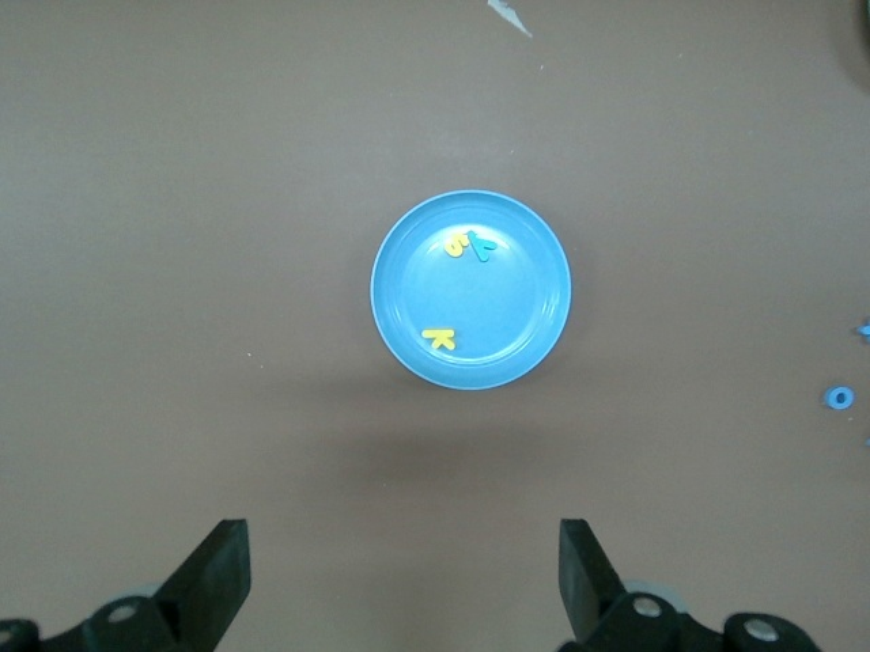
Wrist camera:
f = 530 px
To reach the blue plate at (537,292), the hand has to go right.
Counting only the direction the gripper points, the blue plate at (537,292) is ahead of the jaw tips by 14.9 in.
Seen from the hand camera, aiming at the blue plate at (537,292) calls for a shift up.
